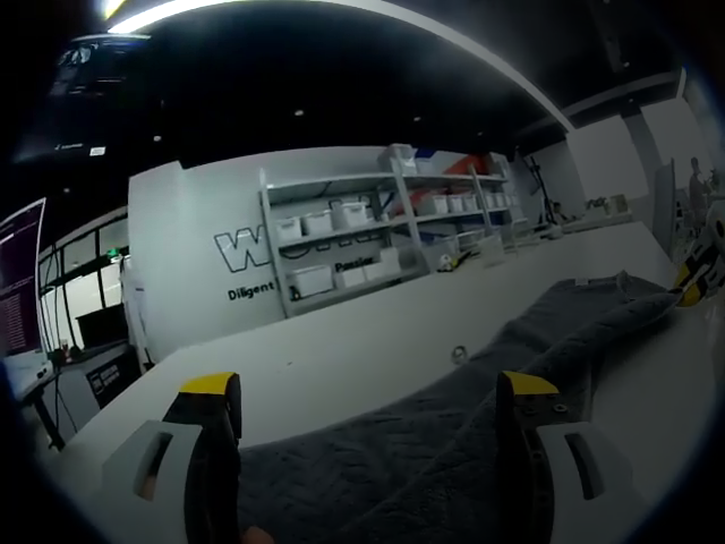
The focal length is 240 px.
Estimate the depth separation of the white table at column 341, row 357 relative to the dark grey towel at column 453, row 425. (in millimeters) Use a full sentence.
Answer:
How much farther the white table at column 341, row 357 is than the dark grey towel at column 453, row 425 from the camera: 245 millimetres.
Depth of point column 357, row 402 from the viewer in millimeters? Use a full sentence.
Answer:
Relative to the camera, point column 357, row 402 sits at a depth of 245 millimetres.
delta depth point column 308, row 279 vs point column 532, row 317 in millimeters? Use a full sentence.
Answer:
From the viewpoint, point column 308, row 279 is farther than point column 532, row 317 by approximately 2012 millimetres.
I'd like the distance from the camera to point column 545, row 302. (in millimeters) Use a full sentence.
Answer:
From the viewpoint of this photo, point column 545, row 302 is 344 millimetres away.
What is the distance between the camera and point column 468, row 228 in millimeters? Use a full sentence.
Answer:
Measured from the camera, point column 468, row 228 is 3881 millimetres away.
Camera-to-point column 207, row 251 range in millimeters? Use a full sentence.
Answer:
Seen from the camera, point column 207, row 251 lies at a depth of 2213 millimetres.
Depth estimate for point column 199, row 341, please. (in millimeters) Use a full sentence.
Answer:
Looking through the camera, point column 199, row 341 is about 2070 millimetres away.
